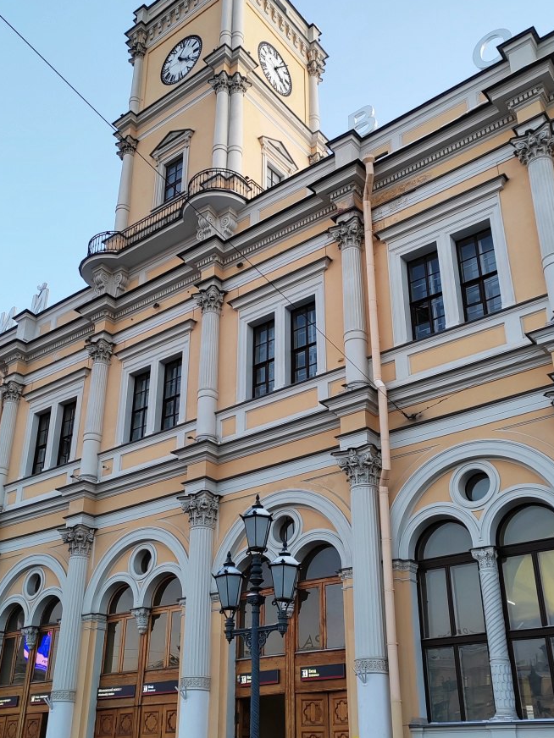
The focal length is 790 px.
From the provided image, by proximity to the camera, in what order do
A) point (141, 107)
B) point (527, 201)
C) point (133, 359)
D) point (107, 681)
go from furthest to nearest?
point (141, 107) → point (133, 359) → point (107, 681) → point (527, 201)

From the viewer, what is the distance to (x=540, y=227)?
48.0 feet

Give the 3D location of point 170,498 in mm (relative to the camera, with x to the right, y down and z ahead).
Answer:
(-2591, 3145, 18986)

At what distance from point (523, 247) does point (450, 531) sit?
18.1 feet

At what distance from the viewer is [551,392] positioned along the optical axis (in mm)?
13126

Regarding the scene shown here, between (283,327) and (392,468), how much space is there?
499 cm

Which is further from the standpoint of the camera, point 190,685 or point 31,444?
point 31,444

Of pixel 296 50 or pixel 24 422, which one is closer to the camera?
pixel 24 422

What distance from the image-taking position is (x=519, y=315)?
14650mm

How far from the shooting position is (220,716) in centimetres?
1574

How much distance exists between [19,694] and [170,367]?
31.4ft

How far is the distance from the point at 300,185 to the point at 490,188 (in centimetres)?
558

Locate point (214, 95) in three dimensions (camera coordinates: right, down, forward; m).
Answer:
(-1.96, -8.57, 25.34)

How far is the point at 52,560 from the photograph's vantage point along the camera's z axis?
2117 centimetres

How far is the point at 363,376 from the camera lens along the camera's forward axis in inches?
634

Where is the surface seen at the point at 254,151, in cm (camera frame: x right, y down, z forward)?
(-71, -675, 2509)

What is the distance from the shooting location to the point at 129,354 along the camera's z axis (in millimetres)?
22283

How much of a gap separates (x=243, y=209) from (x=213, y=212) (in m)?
0.82

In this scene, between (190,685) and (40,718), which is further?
(40,718)

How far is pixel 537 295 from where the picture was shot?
14530 mm

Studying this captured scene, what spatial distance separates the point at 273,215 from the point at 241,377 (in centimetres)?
417

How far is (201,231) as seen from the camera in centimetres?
2161

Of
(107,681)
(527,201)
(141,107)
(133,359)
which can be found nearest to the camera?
(527,201)
